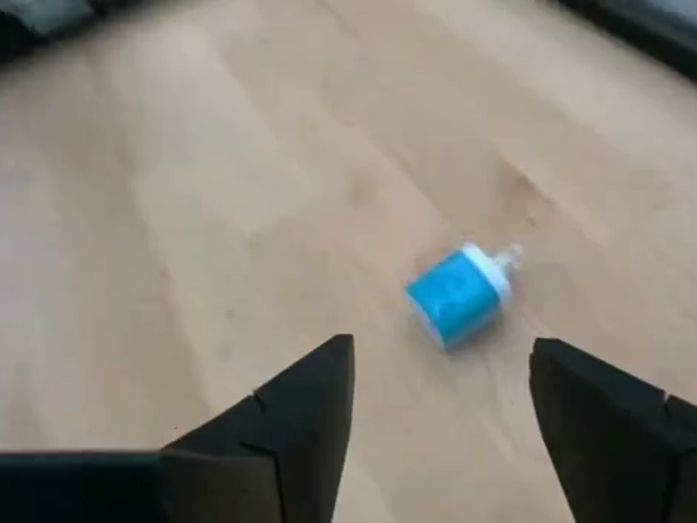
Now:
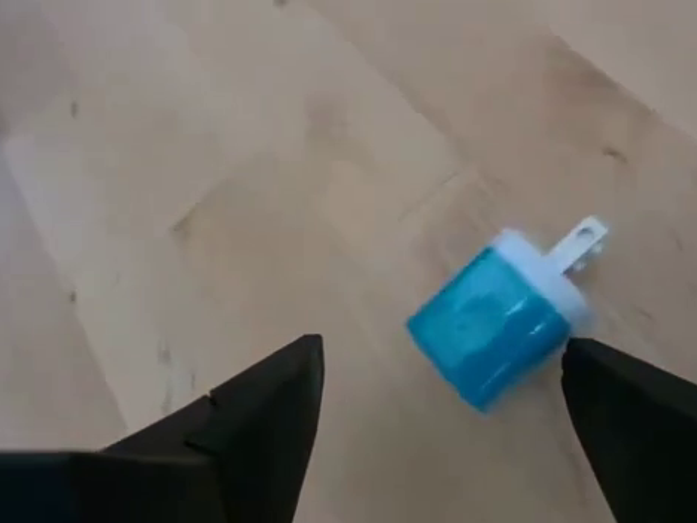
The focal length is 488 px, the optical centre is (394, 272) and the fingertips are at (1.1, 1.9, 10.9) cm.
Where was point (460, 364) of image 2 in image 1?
[437, 307]
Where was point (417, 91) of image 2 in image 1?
[419, 178]
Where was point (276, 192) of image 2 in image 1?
[322, 224]
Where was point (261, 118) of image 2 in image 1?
[316, 180]
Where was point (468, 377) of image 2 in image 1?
[442, 315]
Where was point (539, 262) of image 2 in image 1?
[487, 262]
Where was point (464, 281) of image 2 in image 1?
[445, 268]
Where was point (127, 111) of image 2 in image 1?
[227, 169]
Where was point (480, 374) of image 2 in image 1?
[449, 314]
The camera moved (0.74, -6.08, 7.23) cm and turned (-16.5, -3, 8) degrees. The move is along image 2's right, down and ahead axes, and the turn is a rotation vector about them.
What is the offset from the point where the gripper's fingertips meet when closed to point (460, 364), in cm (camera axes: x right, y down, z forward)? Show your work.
Match in image 1: (437, 307)
Lens distortion: small
With the camera's turn undone = (437, 307) rotated by (16.5, 3, -8) degrees = (459, 156)
Shift in y = 156 - 364 = -208 px
Pixels from centre = 156 - 272 = -116 px
Depth = (focal length × move down - pixels from centre × move ahead) / shift = (488 × (-6.08) - (-116) × 7.23) / (-208) = (-2967.04 - (-838.68)) / (-208) = -2128.36 / (-208) = 10.2 cm
Right of the camera = (x - centre x) × depth / focal length = (460 - 394) × 10.2 / 488 = 1.4 cm
Down from the camera = (y - centre y) × depth / focal length = (364 - 272) × 10.2 / 488 = 1.9 cm
Offset = (right, down, depth) - fingertips = (1.4, 1.9, 10.2) - (1.1, 1.9, 10.9) = (0.3, 0.0, -0.7) cm
Between the fingers? yes
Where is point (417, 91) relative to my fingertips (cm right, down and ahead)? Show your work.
Match in image 1: (419, 178)
Lens distortion: small
With the camera's turn undone = (419, 178) rotated by (16.5, 3, -8) degrees = (423, 14)
Shift in y = 14 - 91 = -77 px
Pixels from centre = 14 - 272 = -258 px
Depth = (focal length × move down - pixels from centre × move ahead) / shift = (488 × (-6.08) - (-258) × 7.23) / (-77) = (-2967.04 - (-1865.34)) / (-77) = -1101.7 / (-77) = 14.3 cm
Right of the camera = (x - centre x) × depth / focal length = (417 - 394) × 14.3 / 488 = 0.7 cm
Down from the camera = (y - centre y) × depth / focal length = (91 - 272) × 14.3 / 488 = -5.3 cm
Offset = (right, down, depth) - fingertips = (0.7, -5.3, 14.3) - (1.1, 1.9, 10.9) = (-0.4, -7.2, 3.4) cm
Between the fingers? no
